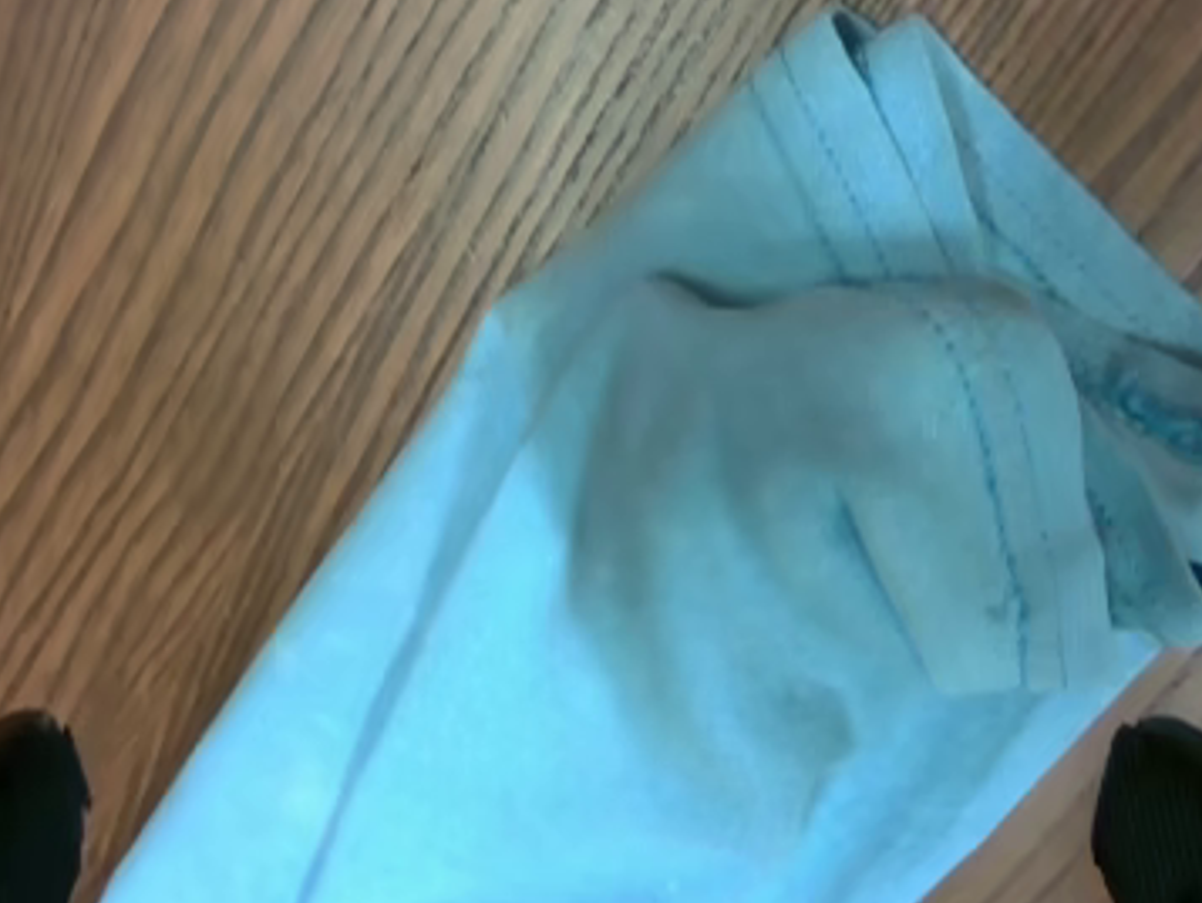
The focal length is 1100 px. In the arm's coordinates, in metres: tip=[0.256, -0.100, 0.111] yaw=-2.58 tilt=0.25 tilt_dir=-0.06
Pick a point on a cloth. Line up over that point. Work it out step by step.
Cloth: at (850, 463)
Going straight down, the gripper lands at: (693, 464)
Gap right in the picture: about 0.023 m
Gap up in the picture: about 0.004 m
Picture right, in the arm's axes = (cos(yaw), sin(yaw)) = (cos(-2.58), sin(-2.58)) = (-0.846, -0.533)
Picture up, in the arm's axes = (-sin(yaw), cos(yaw)) = (0.533, -0.846)
Move = gap right * picture right + gap up * picture up = 0.023 * (-0.846, -0.533) + 0.004 * (0.533, -0.846) = (-0.017, -0.016) m
Target = tip + move = (0.256, -0.100) + (-0.017, -0.016) = (0.239, -0.116) m
Distance to move = sqrt((-0.017)^2 + (-0.016)^2) = 0.023 m
Lined up already (within 0.02 m)? 0.023 >= 0.02, so no
